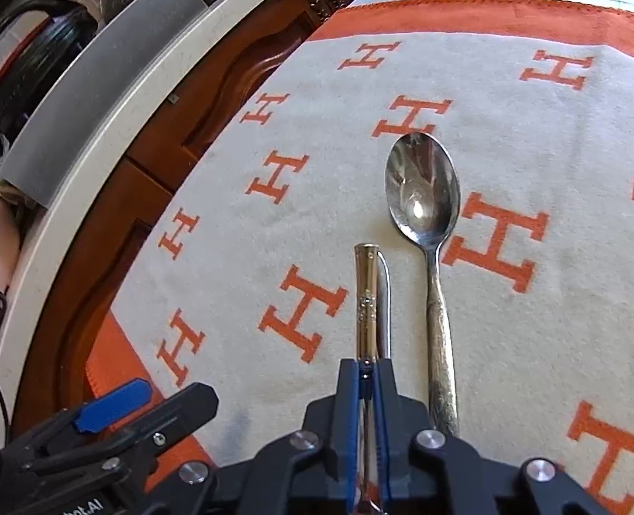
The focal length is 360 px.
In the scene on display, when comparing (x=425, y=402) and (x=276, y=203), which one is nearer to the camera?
(x=425, y=402)

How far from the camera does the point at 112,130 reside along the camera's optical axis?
342 mm

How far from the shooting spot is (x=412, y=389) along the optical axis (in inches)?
5.86

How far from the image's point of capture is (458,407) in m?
0.13

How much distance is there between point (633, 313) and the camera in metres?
0.11

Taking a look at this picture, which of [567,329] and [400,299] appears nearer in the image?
[567,329]

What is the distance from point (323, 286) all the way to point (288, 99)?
0.703 feet

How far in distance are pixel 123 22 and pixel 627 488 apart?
606 millimetres

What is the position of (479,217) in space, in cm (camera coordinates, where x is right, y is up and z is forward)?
(8.2, 2.2, 16.9)

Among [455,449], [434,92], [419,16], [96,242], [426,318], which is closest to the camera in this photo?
[455,449]

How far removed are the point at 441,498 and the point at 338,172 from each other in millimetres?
211

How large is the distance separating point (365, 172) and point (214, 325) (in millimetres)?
143

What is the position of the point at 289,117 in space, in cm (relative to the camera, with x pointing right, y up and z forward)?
(-2.7, 12.6, 30.6)

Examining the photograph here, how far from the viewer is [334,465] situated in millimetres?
69

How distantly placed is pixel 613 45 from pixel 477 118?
0.473 feet

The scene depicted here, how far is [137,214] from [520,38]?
0.46 meters

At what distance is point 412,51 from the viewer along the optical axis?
0.878 ft

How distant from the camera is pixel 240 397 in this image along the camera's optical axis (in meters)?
0.20

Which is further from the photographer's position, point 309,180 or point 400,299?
point 309,180

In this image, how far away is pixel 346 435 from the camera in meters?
0.08

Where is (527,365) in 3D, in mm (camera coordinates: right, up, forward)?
(87, -45, 126)

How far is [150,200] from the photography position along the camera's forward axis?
1.390 ft

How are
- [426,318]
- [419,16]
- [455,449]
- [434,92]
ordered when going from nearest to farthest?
[455,449] < [426,318] < [434,92] < [419,16]
